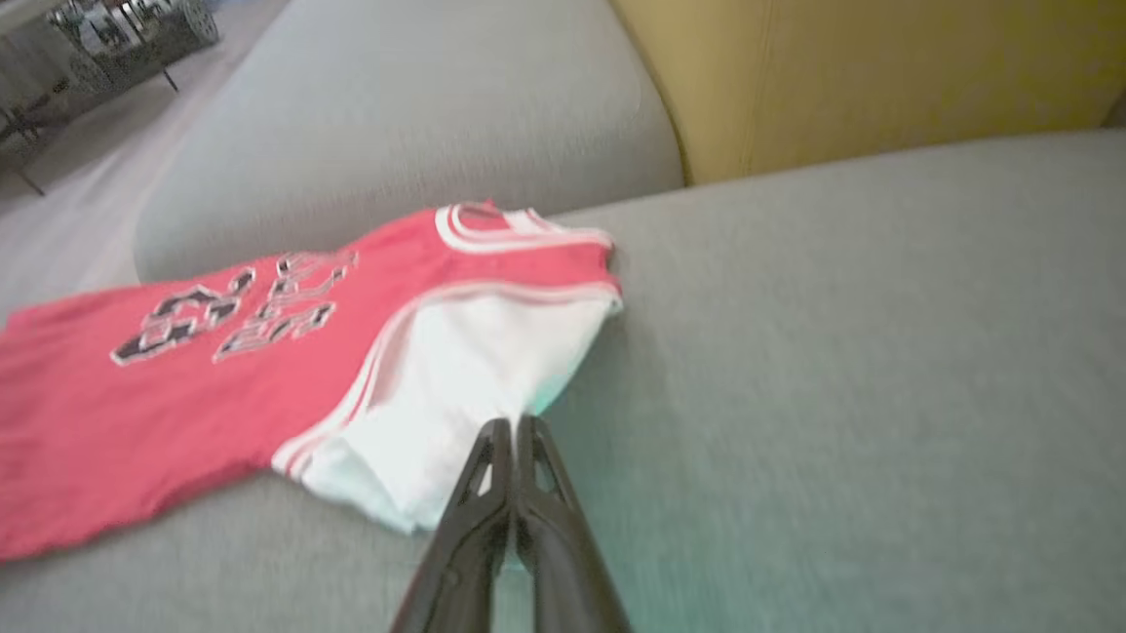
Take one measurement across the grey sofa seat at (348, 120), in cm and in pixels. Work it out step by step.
Physical size: about 51.7 cm
Opposite edges: (182, 149), (643, 69)
Size in the image = sqrt((643 - 182)^2 + (149 - 69)^2) = 468 px
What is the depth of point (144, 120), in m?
1.76
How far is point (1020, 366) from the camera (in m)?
0.17
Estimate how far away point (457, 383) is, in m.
0.16
